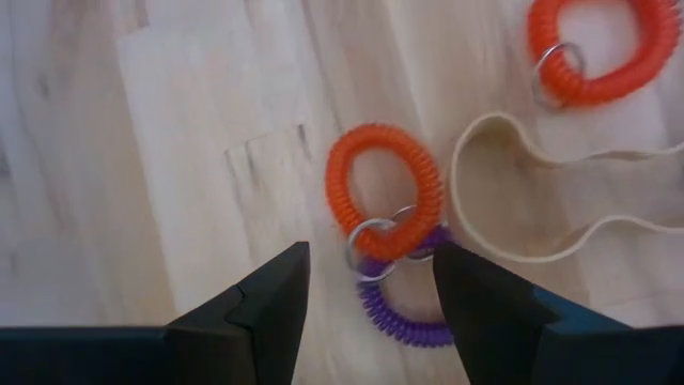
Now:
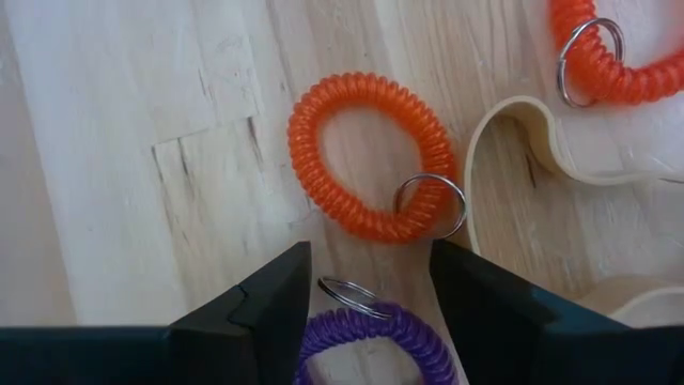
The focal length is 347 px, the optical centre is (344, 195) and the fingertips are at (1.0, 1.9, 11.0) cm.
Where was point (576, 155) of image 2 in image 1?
[553, 145]
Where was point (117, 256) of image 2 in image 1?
[201, 235]
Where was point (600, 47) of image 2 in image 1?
[564, 65]
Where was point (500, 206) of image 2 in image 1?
[494, 186]
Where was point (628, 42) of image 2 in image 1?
[592, 56]
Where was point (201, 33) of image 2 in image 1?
[263, 63]
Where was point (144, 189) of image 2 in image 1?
[221, 182]
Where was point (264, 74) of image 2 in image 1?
[311, 92]
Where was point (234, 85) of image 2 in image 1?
[288, 100]
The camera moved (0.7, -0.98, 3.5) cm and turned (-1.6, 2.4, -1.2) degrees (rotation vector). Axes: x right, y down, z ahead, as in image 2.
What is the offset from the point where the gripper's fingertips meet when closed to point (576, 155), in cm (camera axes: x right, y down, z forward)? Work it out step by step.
Same point in image 1: (553, 145)
Lens distortion: small
Corrected for the turn = (553, 145) rotated by (1.6, -2.4, 1.2) degrees = (536, 141)
Parallax in x = 536 - 576 = -40 px
Pixels from centre = 536 - 344 = 192 px
Depth = (focal length × move right - pixels from centre × move ahead) / parallax = (347 × 0.7 - 192 × 3.5) / (-40) = (242.9 - 672) / (-40) = -429.1 / (-40) = 10.7 cm
Right of the camera ≈ 7.3 cm
Down from the camera ≈ -1.3 cm
Offset = (right, down, depth) - fingertips = (7.3, -1.3, 10.7) - (1.0, 1.9, 11.0) = (6.3, -3.2, -0.3) cm
Between the fingers? no
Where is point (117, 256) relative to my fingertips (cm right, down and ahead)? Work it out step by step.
Same point in image 1: (201, 235)
Lens distortion: small
Corrected for the turn = (201, 235) rotated by (1.6, -2.4, 1.2) degrees = (183, 223)
Parallax in x = 183 - 117 = 66 px
Pixels from centre = 183 - 344 = -161 px
Depth = (focal length × move right - pixels from centre × move ahead) / parallax = (347 × 0.7 - (-161) × 3.5) / 66 = (242.9 - (-563.5)) / 66 = 806.4 / 66 = 12.2 cm
Right of the camera = (x - centre x) × depth / focal length = (117 - 344) × 12.2 / 347 = -8.0 cm
Down from the camera = (y - centre y) × depth / focal length = (256 - 195) × 12.2 / 347 = 2.1 cm
Offset = (right, down, depth) - fingertips = (-8.0, 2.1, 12.2) - (1.0, 1.9, 11.0) = (-9.0, 0.2, 1.2) cm
Between the fingers? no
